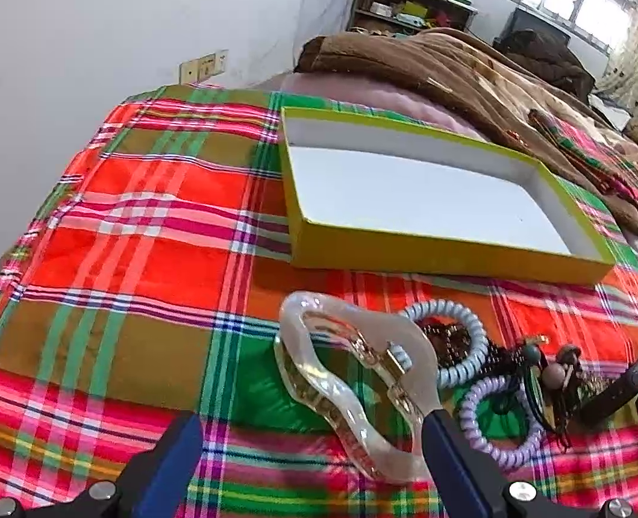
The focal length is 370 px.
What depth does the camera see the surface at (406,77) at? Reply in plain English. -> By my estimate, the surface at (406,77) is 50.2 cm from the camera.
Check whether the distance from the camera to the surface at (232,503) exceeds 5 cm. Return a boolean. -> true
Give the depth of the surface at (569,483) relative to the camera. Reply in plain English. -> The distance between the lens and the surface at (569,483) is 13.9 cm.
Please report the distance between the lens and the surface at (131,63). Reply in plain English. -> The distance from the camera to the surface at (131,63) is 82.2 cm.
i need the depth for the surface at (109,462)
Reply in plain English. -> In this image, the depth of the surface at (109,462) is roughly 11.5 cm.
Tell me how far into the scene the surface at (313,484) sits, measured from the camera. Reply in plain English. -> The surface at (313,484) has a depth from the camera of 12.8 cm.
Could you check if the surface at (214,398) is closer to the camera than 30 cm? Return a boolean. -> true
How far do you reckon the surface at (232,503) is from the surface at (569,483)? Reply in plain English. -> A straight line from the surface at (232,503) to the surface at (569,483) would be 17.6 cm long.
